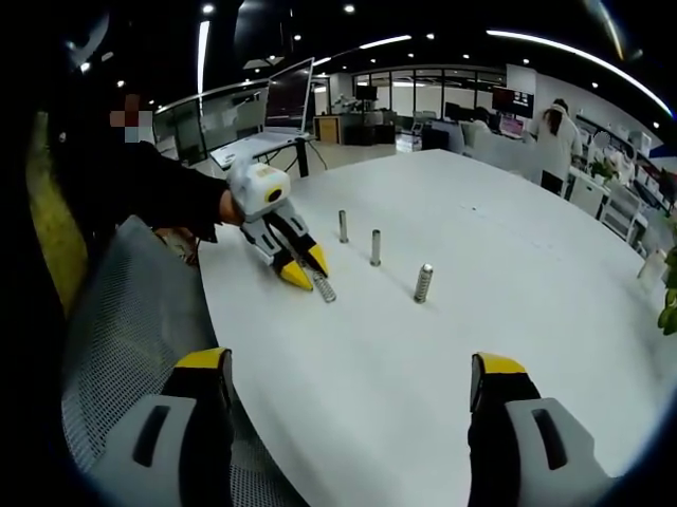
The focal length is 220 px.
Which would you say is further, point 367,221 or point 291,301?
point 367,221

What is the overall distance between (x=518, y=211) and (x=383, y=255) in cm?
45.6

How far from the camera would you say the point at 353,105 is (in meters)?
4.448

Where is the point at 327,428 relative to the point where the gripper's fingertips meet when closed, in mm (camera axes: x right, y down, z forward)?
(-23, 99, 42)

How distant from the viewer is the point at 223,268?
14.02 inches

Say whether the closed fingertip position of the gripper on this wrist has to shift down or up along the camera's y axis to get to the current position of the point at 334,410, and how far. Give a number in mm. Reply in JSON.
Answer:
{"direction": "down", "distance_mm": 86}

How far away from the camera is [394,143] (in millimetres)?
4699

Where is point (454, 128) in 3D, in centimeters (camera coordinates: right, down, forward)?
(206.4, -251.0, 343.5)

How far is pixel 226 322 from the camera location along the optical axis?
10.52 inches

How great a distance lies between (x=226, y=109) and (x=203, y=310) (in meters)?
6.530

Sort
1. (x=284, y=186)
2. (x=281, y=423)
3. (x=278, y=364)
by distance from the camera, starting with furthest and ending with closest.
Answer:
1. (x=284, y=186)
2. (x=278, y=364)
3. (x=281, y=423)

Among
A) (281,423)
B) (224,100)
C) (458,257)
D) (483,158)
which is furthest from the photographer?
(224,100)

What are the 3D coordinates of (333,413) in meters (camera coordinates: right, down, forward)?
(-0.013, 0.150, 0.179)

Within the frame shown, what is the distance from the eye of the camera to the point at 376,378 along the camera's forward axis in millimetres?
207

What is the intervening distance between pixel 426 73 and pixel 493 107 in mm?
3455

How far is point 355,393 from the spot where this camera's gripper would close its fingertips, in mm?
102

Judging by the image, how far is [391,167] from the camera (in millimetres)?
748

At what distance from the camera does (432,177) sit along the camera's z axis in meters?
0.663

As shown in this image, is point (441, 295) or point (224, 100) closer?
point (441, 295)

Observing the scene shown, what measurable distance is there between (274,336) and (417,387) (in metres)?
0.174

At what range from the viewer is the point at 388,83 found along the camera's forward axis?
4703 mm

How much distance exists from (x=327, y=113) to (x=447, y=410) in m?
6.531

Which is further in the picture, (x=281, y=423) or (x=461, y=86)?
(x=461, y=86)

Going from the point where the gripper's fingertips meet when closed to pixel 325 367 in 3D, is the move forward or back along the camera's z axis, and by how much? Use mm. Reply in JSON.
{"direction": "forward", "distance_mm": 95}

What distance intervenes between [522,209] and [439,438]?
0.631 metres

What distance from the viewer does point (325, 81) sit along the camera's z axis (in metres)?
4.807

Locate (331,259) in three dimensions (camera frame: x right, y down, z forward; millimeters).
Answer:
(-25, 1, 363)
